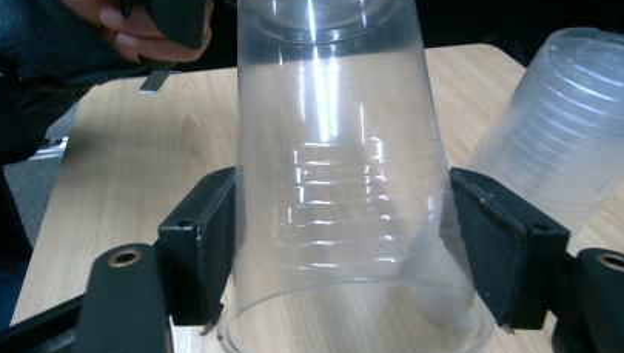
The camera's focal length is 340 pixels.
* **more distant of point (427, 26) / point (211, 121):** Point (427, 26).
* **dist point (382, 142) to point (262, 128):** 0.032 m.
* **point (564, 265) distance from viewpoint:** 0.067 m.
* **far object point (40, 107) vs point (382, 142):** Point (40, 107).
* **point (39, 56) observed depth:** 0.208 m.
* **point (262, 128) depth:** 0.089 m.
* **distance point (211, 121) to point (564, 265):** 0.350 m.
